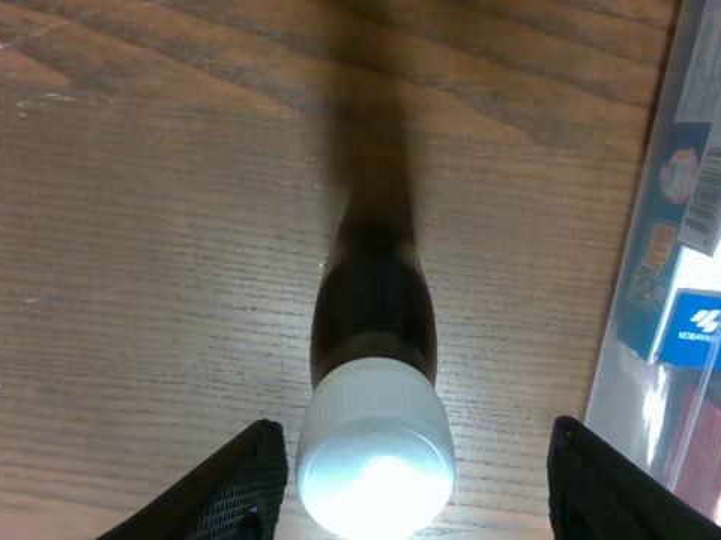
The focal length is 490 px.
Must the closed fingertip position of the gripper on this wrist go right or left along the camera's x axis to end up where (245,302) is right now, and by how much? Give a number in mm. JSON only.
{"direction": "left", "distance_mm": 53}

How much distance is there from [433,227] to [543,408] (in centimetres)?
9.7

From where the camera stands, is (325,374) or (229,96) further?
(229,96)

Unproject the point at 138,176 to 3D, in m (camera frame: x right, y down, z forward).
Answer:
(-0.080, -0.034, 0.184)

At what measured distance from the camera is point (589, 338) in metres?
0.20

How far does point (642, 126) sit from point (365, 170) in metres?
0.11

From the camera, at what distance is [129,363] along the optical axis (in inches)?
8.13

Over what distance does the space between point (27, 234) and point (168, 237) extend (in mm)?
51

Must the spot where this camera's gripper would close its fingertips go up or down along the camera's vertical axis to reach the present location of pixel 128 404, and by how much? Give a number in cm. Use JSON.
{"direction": "down", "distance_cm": 2.2}

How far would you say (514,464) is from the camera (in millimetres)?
219

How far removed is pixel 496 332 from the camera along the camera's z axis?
200 mm

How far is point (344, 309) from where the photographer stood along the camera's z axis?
0.407 feet

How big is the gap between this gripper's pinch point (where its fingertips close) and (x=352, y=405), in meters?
0.01

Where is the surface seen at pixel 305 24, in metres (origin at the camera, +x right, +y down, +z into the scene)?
(-0.018, -0.083, 0.167)

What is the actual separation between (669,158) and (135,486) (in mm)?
258

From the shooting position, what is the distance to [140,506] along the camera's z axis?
22.8 centimetres

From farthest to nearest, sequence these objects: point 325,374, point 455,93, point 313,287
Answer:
point 313,287
point 455,93
point 325,374

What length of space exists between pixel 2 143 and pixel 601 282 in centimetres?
23.0

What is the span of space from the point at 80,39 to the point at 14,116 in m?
0.04

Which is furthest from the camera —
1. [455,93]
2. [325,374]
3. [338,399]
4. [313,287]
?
[313,287]

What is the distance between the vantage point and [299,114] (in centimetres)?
17.6

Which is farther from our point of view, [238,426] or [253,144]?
[238,426]

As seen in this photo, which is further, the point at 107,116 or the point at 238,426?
the point at 238,426

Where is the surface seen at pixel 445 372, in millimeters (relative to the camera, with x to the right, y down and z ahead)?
(37, 44, 206)

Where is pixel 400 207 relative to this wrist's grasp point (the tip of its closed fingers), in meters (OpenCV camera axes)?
(0.008, -0.058, 0.090)

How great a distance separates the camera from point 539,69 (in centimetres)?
16.9

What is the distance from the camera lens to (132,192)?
0.609 feet
